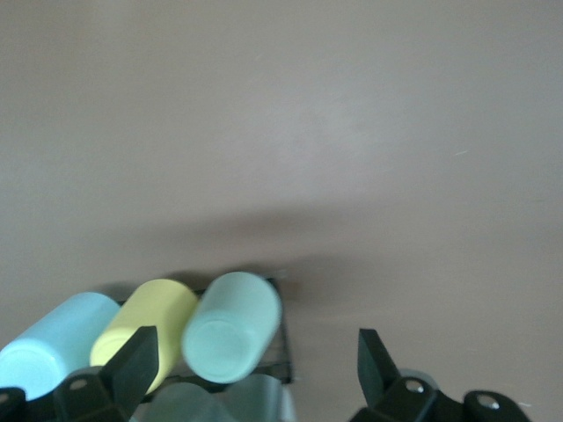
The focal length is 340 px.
sideways move needed to align with the sage-green tumbler located at 231,328 (mm)? Digits only. Positive means right.
-28
how far forward must the claw go to be level with the sage-green tumbler located at 231,328
I need it in mm. Digits only.
93
